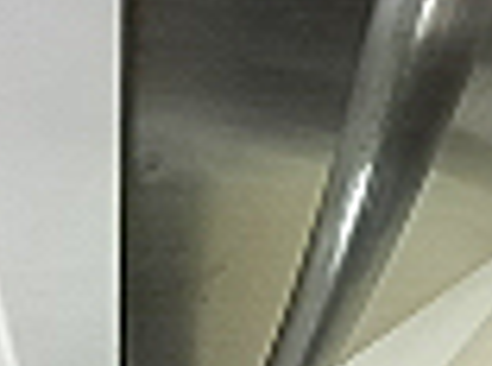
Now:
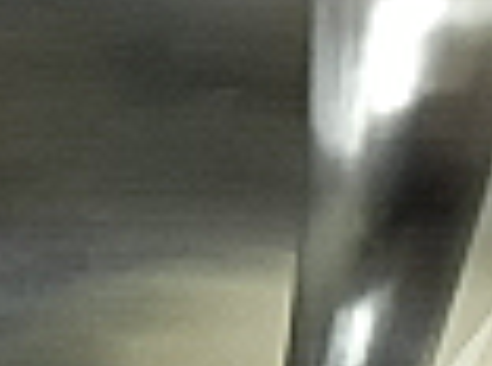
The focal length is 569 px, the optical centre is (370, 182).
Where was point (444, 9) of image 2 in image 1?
moved
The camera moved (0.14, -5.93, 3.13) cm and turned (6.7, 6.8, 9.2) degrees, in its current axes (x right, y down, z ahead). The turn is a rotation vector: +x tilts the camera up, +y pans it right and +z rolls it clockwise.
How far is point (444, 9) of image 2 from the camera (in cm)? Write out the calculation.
Same point in image 1: it moved, so can't triangulate
Depth by eye: about 8.6 cm
